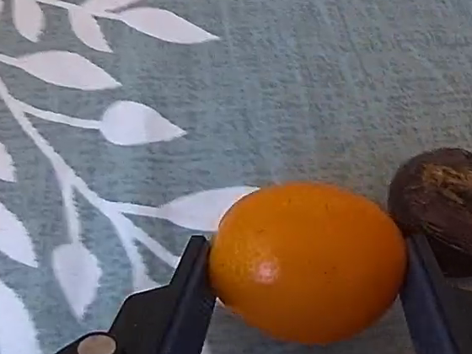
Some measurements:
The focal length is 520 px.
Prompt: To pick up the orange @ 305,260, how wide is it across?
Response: Best guess: 4.1 cm.

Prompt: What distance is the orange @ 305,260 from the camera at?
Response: 10.1 cm.

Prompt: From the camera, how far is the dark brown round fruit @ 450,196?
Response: Depth: 13.8 cm.

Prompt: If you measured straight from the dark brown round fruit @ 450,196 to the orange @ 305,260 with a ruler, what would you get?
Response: 5.5 cm

